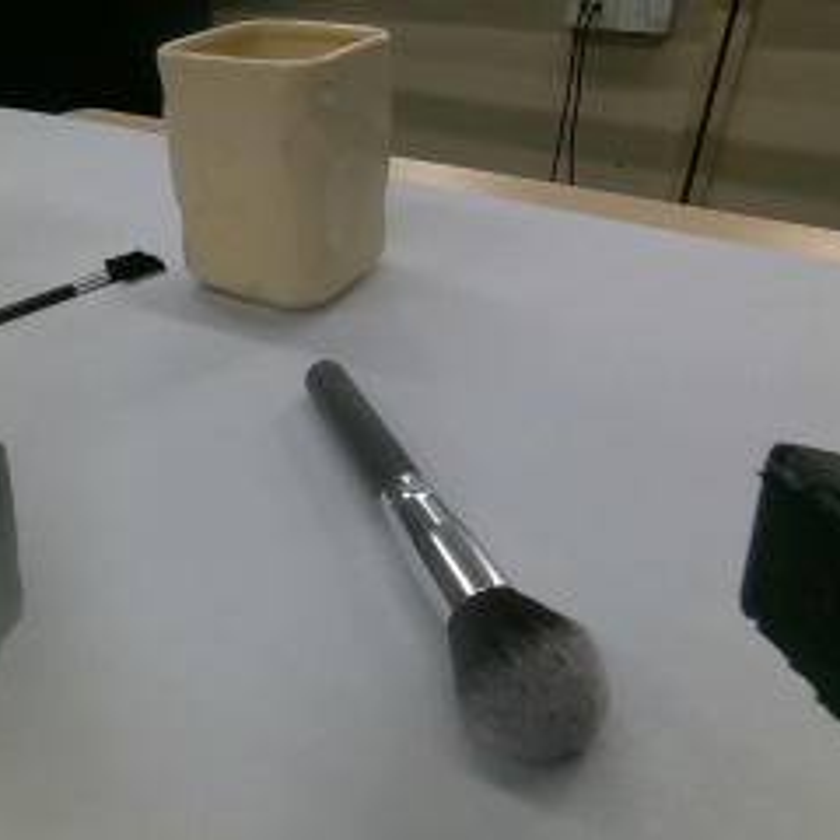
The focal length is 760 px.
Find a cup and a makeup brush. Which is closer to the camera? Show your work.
Cup: pixel (271, 82), depth ≈ 28.6 cm
Makeup brush: pixel (530, 677), depth ≈ 16.3 cm
Compare the depths: 16.3 < 28.6
Answer: makeup brush
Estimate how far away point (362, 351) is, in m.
0.32
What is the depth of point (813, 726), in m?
0.18
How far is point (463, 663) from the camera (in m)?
0.17
